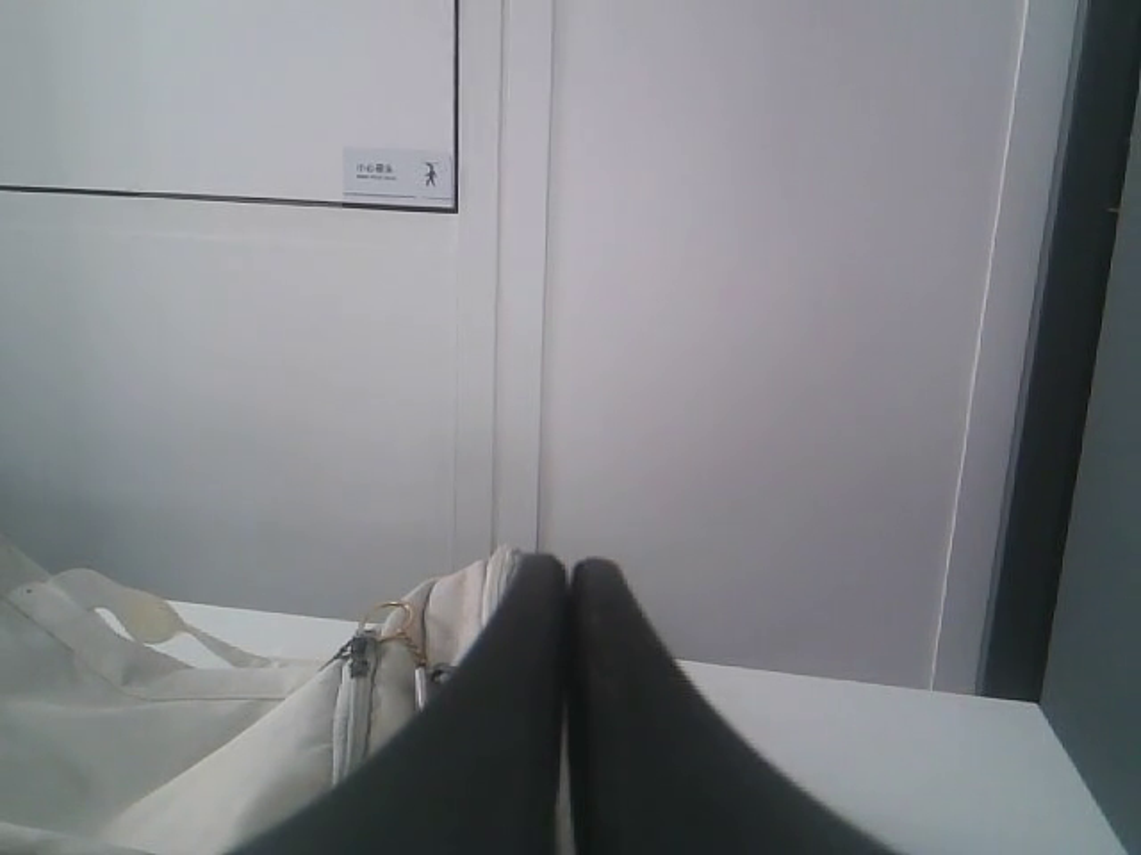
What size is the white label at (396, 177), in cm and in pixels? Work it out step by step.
True span ≈ 14.7 cm
Edges: (345, 176), (454, 180)
Span in the image = √((454 - 345)² + (180 - 176)²) = 109 px
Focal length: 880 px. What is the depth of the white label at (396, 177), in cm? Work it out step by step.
Depth = focal length × true span / span in the image = 880 × 14.7 / 109 = 118.7 cm
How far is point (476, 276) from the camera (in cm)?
116.4
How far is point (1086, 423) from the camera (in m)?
0.99
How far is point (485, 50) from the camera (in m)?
1.09
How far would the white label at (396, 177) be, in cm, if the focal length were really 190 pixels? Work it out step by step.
Depth = focal length × true span / span in the image = 190 × 14.7 / 109 = 25.6 cm
